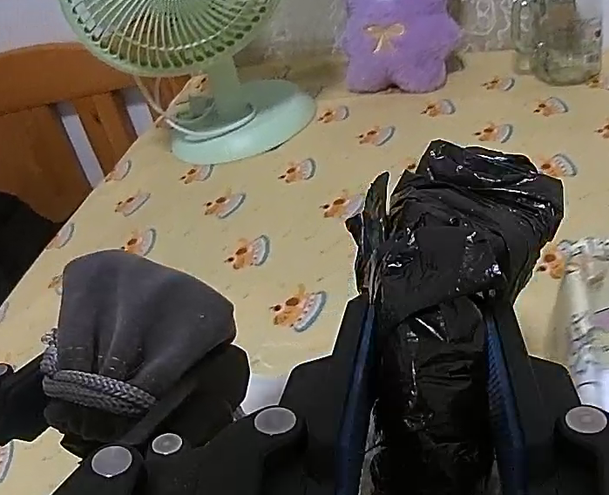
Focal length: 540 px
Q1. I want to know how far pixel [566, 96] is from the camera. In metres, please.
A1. 0.503m.

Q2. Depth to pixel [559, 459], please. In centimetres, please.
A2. 7.1cm.

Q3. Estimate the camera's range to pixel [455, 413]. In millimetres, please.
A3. 99mm.

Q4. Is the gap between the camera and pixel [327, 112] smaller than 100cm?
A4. Yes.

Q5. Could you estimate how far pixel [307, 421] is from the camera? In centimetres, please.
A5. 8.6cm.

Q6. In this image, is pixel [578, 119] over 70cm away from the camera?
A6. No.

